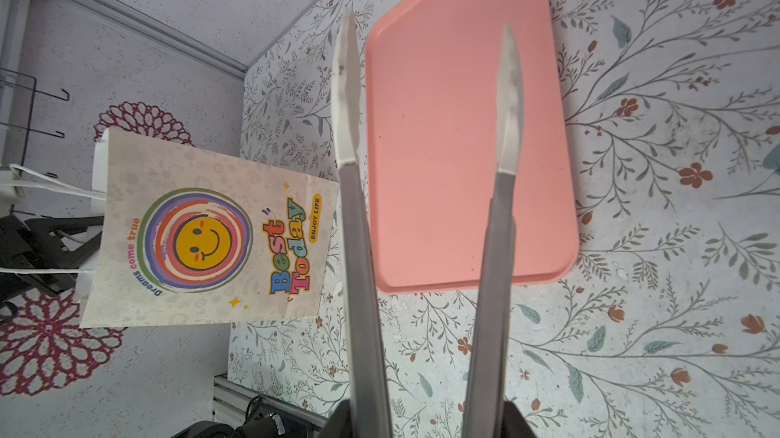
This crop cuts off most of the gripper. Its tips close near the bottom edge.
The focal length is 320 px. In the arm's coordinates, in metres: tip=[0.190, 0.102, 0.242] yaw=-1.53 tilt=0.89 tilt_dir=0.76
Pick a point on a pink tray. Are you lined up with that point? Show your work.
Pink tray: pixel (433, 48)
Going straight down, the gripper lands at: (425, 419)
Gap right in the image ≈ -0.164 m, ignoring height (the point only appears right of the landing spot because of the viewpoint)
Gap up in the image ≈ 0.331 m
Image right, in the arm's axes = (cos(yaw), sin(yaw)) = (cos(-1.53), sin(-1.53)) = (0.041, -0.999)
Image up, in the arm's axes = (-sin(yaw), cos(yaw)) = (0.999, 0.041)
Move = gap right × image right + gap up × image up = -0.164 × (0.041, -0.999) + 0.331 × (0.999, 0.041) = (0.324, 0.177) m
Target = tip + move = (0.190, 0.102) + (0.324, 0.177) = (0.514, 0.279) m
Length of the move = √(0.324² + 0.177²) = 0.369 m
Lined up (within 0.02 m)? 0.369 ≥ 0.02, so no
